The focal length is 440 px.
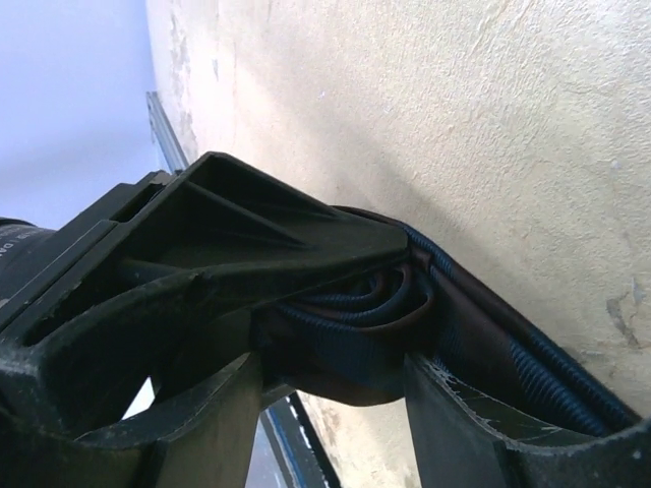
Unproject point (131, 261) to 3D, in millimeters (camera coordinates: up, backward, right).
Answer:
(-5, -122, -53)

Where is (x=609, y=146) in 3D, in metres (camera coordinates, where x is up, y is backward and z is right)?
(0.021, -0.094, 0.062)

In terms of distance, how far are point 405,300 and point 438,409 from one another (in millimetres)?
57

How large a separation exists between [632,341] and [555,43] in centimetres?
7.1

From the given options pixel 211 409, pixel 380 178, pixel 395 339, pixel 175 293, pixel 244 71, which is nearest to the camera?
pixel 211 409

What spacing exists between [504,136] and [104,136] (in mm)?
758

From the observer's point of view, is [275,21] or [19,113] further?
[19,113]

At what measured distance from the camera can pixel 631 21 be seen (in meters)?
0.086

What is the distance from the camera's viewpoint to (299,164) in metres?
0.251

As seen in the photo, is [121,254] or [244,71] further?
[244,71]

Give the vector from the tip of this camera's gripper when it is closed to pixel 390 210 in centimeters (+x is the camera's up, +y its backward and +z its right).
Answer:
(5.1, -3.2, 2.5)

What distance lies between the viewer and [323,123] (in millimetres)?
213

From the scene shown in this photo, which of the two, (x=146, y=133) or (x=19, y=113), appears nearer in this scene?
(x=19, y=113)

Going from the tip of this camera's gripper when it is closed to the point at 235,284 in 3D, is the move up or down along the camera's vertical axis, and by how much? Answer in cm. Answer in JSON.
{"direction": "up", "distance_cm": 2.7}

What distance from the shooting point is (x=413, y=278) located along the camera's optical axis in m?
0.148

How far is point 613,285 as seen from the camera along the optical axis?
0.328 feet

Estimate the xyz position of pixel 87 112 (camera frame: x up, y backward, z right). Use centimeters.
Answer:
(20.6, -69.7, -37.2)

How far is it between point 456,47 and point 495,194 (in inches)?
1.75

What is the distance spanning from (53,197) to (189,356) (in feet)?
2.519

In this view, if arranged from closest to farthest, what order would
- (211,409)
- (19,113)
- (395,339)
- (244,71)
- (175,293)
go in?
(211,409), (175,293), (395,339), (244,71), (19,113)

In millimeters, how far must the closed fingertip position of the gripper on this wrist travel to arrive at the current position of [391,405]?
83

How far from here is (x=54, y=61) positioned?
2.068 ft

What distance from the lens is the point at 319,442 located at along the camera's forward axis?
1.091ft

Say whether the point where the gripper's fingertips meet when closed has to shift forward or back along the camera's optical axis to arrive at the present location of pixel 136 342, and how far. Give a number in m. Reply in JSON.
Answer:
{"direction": "back", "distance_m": 0.040}

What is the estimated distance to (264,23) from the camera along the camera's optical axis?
0.252 m

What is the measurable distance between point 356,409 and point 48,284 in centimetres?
19.0

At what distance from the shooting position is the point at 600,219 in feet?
0.326
